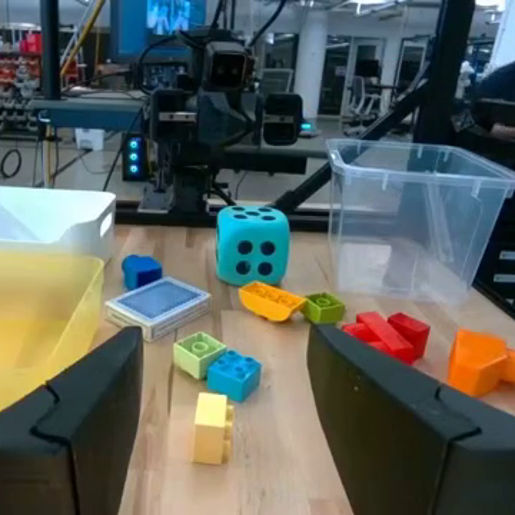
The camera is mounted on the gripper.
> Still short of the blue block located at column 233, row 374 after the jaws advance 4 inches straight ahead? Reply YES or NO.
YES
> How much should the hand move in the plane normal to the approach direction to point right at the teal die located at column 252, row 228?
To line the gripper up with the teal die located at column 252, row 228 in its own frame, it should move 2.4 inches right and 3.5 inches down.
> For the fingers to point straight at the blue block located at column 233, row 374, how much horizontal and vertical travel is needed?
I'd say 0.9 inches right and 5.9 inches down.
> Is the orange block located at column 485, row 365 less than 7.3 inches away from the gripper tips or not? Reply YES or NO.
NO
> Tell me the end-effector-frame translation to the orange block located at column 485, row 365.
It's 8.8 inches right, 5.7 inches down and 8.5 inches forward in the gripper's frame.
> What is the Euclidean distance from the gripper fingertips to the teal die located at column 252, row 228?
I'd put it at 16.7 inches.
